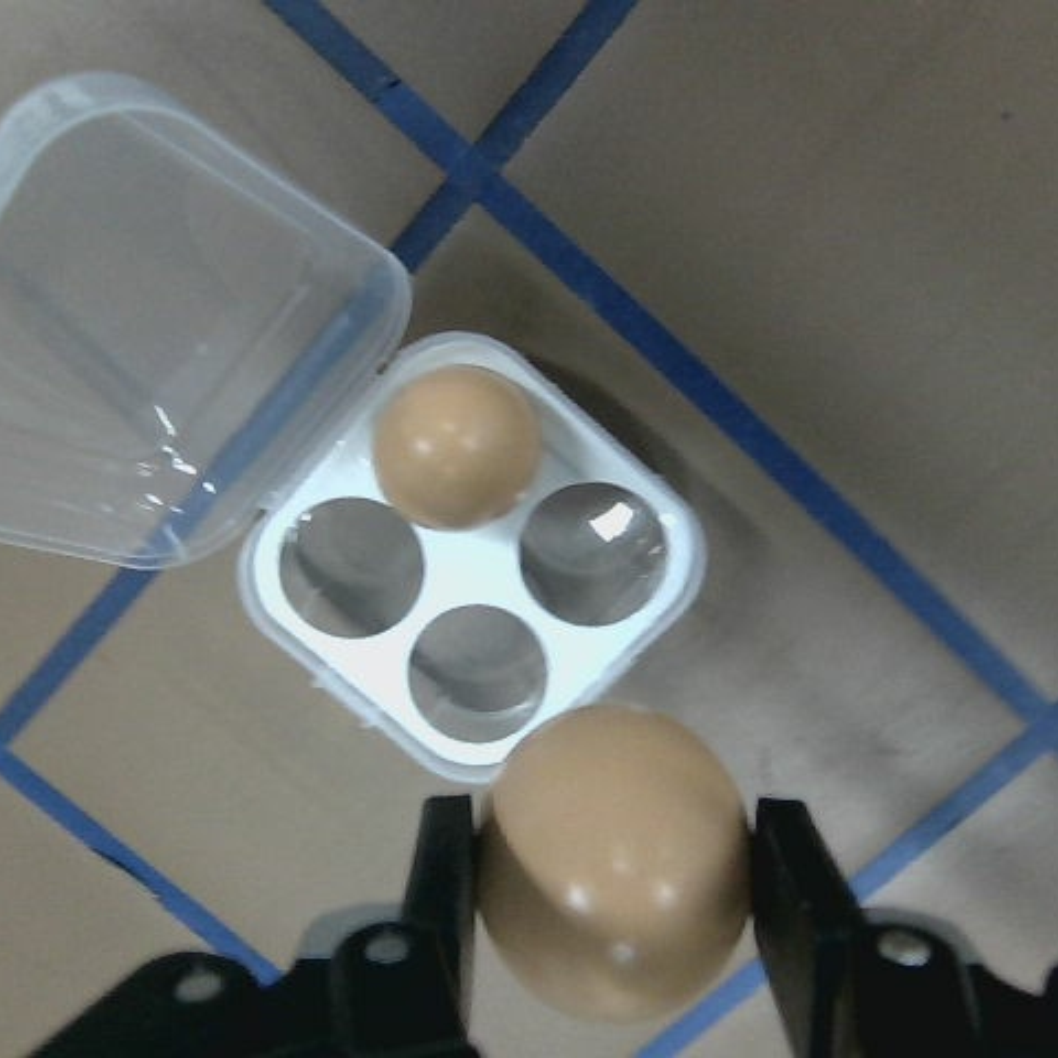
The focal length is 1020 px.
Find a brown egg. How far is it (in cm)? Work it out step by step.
Pixel: (616, 856)
Edge pixels: (483, 864), (748, 864)
Apparent size = 748 − 483 = 265 px
Real size ≈ 3.7 cm
Distance = focal length × real size ÷ apparent size = 1020 × 3.7 ÷ 265 = 14.2 cm
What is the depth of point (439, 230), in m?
0.282
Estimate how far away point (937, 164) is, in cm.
27.1
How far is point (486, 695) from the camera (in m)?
0.305
